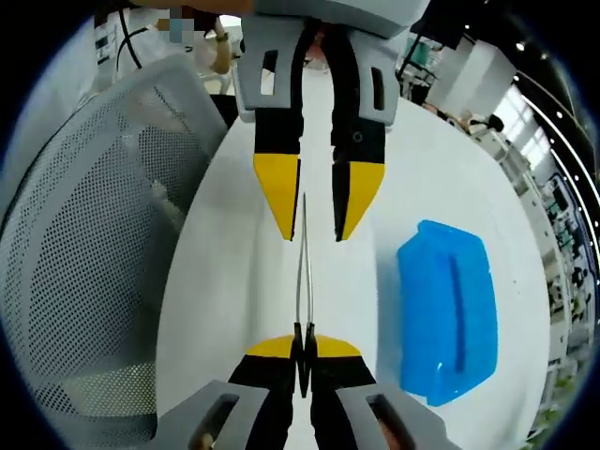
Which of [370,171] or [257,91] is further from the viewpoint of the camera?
[370,171]

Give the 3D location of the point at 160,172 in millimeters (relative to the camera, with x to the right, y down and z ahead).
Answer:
(-157, -76, 170)

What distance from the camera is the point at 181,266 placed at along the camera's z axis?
15.3 centimetres

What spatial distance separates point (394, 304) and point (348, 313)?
51 millimetres

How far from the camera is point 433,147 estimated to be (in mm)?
353

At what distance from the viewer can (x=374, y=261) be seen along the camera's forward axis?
18.9 centimetres

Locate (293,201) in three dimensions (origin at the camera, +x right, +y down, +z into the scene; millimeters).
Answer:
(-4, -18, 92)

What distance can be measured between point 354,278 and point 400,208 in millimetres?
121

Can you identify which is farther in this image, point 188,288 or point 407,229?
point 407,229

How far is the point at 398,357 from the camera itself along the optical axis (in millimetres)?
149

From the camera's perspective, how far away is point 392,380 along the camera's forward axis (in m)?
0.138

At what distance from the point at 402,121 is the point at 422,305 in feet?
1.462

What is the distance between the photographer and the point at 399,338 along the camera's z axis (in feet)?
0.516

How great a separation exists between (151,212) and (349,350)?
213 mm

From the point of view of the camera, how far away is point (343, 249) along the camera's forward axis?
18.9 centimetres

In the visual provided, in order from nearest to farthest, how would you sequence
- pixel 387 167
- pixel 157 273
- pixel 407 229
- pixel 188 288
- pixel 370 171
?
pixel 370 171, pixel 188 288, pixel 157 273, pixel 407 229, pixel 387 167

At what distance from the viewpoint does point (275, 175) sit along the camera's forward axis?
86 millimetres

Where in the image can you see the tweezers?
(302, 272)
